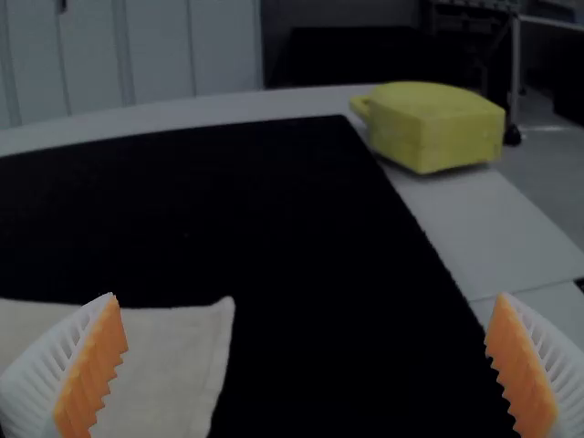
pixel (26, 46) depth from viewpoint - 297.4 cm
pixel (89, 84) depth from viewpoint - 324.3 cm
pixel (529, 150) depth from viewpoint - 305.0 cm
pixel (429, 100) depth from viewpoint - 69.4 cm
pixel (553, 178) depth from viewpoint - 265.8 cm
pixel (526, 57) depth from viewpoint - 370.4 cm
